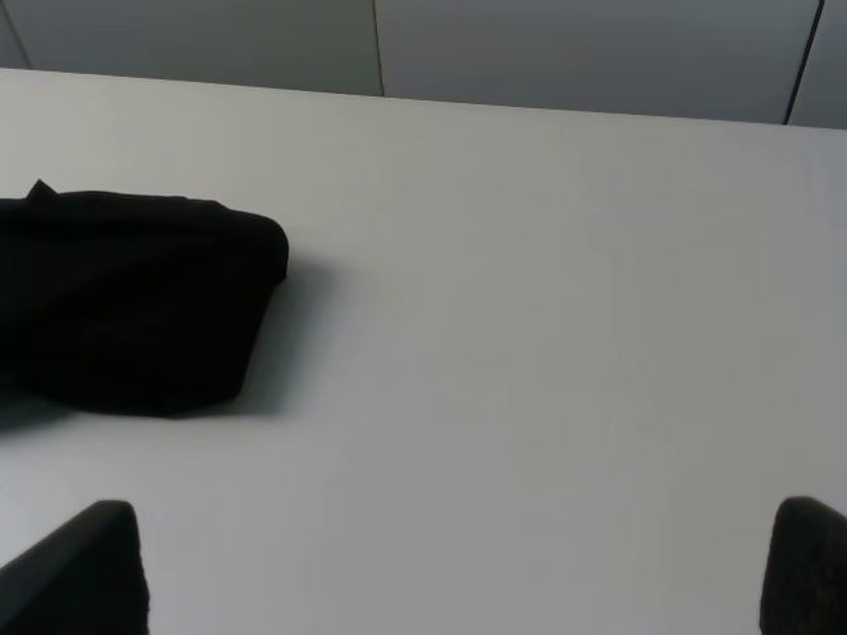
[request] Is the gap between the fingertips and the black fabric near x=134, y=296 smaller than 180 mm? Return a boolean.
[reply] false
